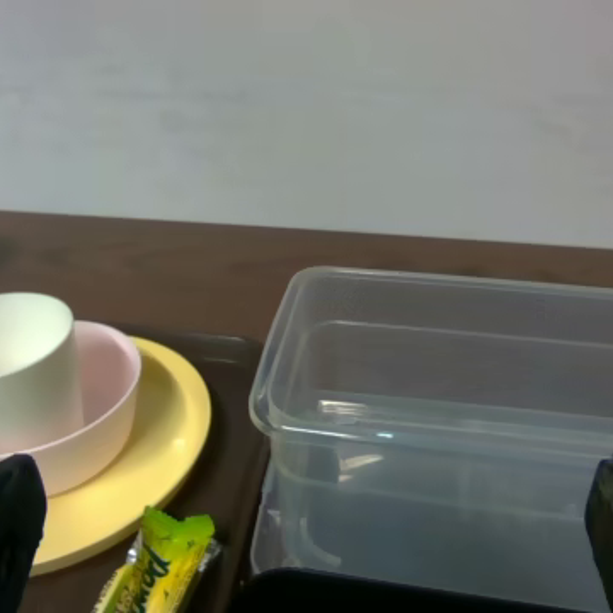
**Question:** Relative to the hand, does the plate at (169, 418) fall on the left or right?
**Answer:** To grasp the plate at (169, 418), the jaws have to slide left.

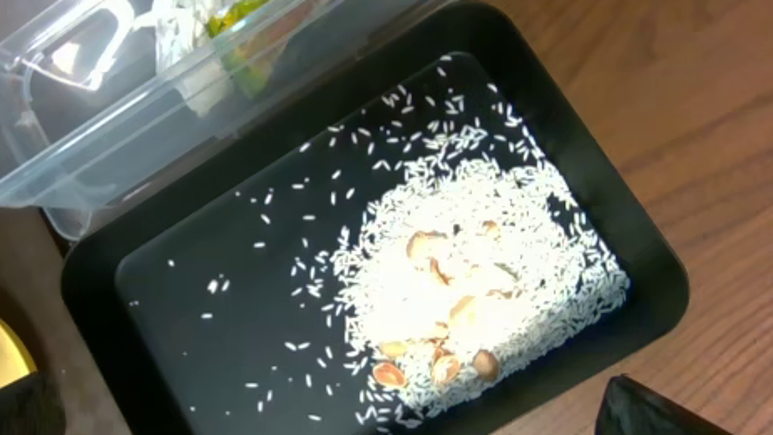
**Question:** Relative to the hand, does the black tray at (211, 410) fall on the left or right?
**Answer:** To grasp the black tray at (211, 410), the jaws have to slide left.

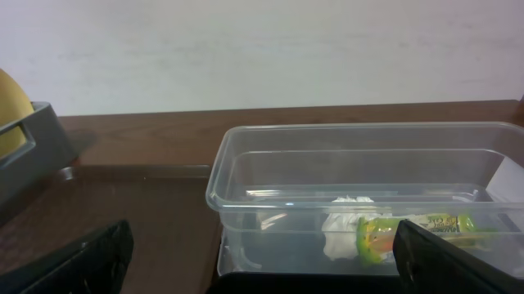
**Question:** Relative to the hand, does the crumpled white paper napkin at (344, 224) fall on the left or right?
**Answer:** To grasp the crumpled white paper napkin at (344, 224), the jaws have to slide right.

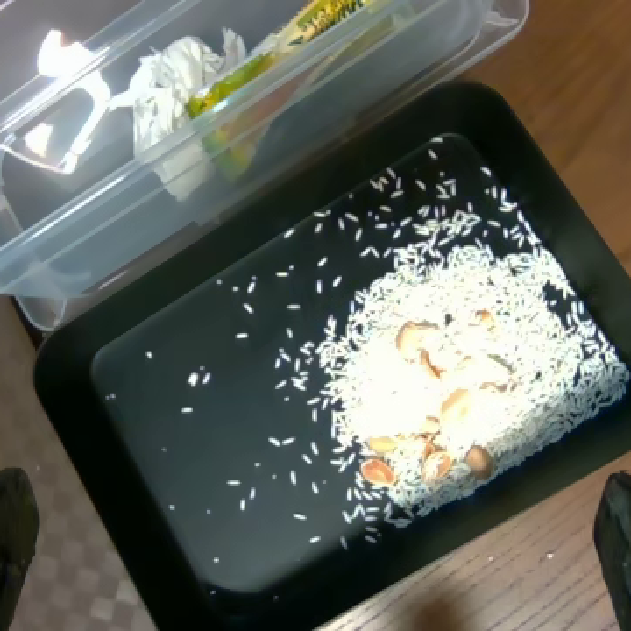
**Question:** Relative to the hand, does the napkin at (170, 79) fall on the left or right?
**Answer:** To grasp the napkin at (170, 79), the jaws have to slide left.

